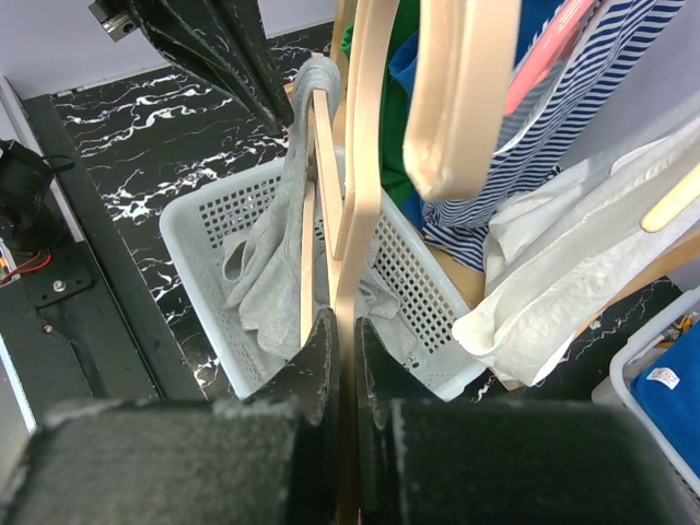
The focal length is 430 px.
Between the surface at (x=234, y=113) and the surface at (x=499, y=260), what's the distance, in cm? Approx. 48.5 centimetres
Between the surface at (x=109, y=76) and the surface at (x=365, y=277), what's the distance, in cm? Approx. 55.2 centimetres
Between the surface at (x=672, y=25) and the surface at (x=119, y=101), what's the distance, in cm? Approx. 80.3 centimetres
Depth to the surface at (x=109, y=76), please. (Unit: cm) Approx. 70.7 centimetres
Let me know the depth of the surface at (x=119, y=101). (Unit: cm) Approx. 68.4 centimetres
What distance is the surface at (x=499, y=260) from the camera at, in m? Approx. 0.577 metres
